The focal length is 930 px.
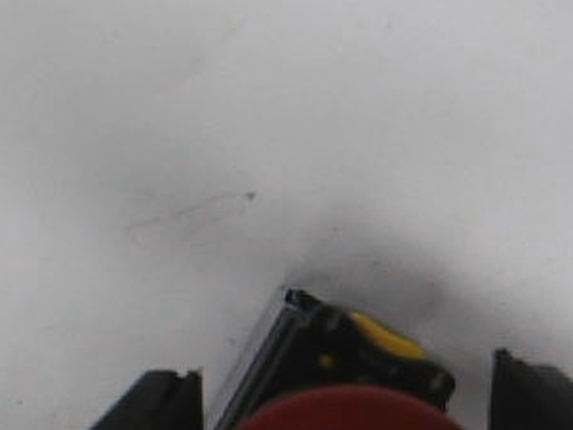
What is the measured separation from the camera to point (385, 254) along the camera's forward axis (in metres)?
0.18

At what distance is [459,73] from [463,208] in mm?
26

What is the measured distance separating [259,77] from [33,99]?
41 millimetres

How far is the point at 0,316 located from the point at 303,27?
7.7 cm

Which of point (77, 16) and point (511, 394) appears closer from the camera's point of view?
point (511, 394)

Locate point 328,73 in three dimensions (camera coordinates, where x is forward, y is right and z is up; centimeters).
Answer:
(17.5, 0.8, 2.7)

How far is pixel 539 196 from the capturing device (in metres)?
0.18

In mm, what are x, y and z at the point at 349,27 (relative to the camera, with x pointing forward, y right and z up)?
(175, 12, 35)

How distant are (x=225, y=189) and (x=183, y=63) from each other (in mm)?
24

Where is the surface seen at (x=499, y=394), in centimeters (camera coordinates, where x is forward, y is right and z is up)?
(12.7, 2.9, -2.5)

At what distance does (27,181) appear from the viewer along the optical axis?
17.4 cm

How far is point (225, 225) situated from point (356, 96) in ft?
0.11

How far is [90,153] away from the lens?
6.85 inches

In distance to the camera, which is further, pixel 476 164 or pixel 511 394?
pixel 476 164

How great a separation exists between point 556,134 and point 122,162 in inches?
3.23

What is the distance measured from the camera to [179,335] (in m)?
0.18

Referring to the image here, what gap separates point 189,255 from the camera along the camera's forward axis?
0.18 m

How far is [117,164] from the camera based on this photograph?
0.572 ft

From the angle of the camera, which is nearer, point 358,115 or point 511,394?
point 511,394

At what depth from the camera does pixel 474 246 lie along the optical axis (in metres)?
0.18

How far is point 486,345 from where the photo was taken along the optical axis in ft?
0.58
